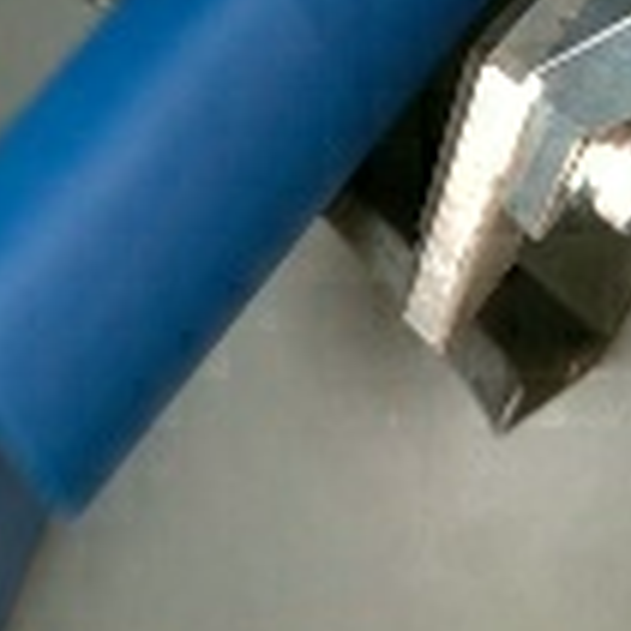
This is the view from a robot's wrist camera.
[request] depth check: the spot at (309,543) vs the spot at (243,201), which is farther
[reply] spot at (309,543)
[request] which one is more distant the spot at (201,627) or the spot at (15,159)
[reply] spot at (201,627)
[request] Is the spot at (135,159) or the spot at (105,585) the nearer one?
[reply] spot at (135,159)
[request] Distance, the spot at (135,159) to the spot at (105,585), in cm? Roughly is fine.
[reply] 16
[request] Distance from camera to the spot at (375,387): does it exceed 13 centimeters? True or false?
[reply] True.
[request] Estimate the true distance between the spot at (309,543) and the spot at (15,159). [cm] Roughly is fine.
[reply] 13
